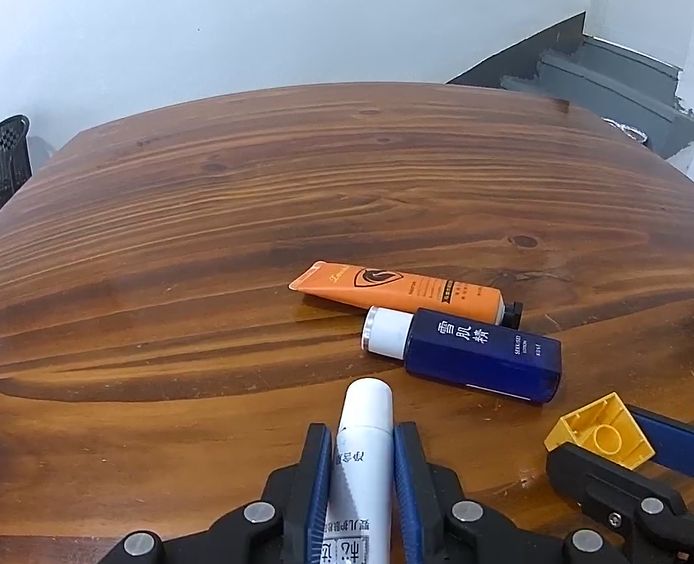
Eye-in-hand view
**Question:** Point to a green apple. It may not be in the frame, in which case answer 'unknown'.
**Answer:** unknown

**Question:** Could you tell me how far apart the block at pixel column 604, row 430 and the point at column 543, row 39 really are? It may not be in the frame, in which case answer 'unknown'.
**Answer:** 2.196 meters

